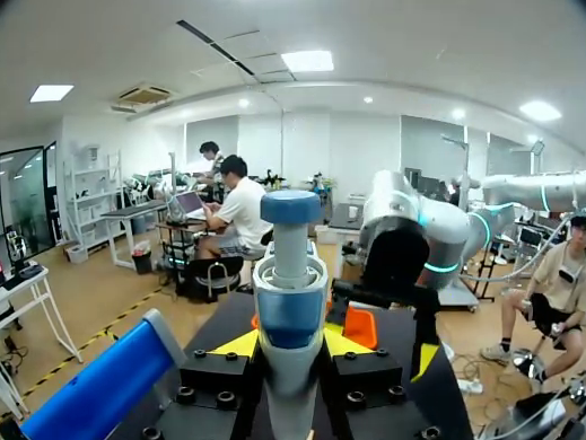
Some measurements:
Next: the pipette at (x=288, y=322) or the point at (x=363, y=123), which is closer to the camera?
pipette at (x=288, y=322)

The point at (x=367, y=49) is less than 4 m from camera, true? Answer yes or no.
Yes.

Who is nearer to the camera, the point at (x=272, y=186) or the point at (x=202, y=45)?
point at (x=202, y=45)

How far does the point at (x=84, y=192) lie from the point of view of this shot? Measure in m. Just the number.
3.07

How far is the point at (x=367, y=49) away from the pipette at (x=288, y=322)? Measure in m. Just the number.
3.00

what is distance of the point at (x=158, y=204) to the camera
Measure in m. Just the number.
3.01

